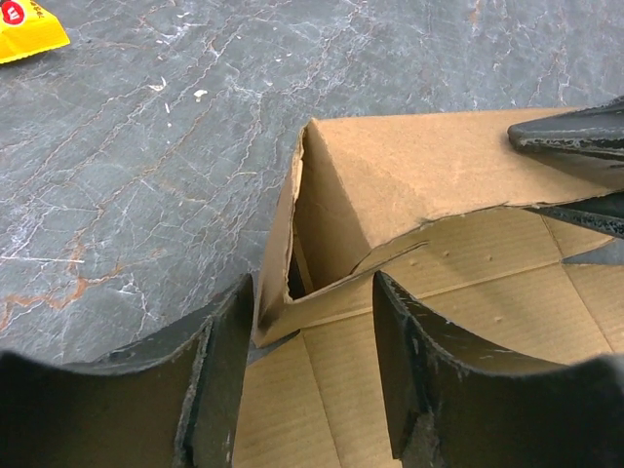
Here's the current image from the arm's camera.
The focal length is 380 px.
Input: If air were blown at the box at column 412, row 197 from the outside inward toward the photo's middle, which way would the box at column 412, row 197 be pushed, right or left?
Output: Left.
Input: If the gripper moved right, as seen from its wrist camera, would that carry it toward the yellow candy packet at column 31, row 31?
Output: No.
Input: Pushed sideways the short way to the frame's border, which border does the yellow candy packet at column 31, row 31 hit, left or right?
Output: Left.
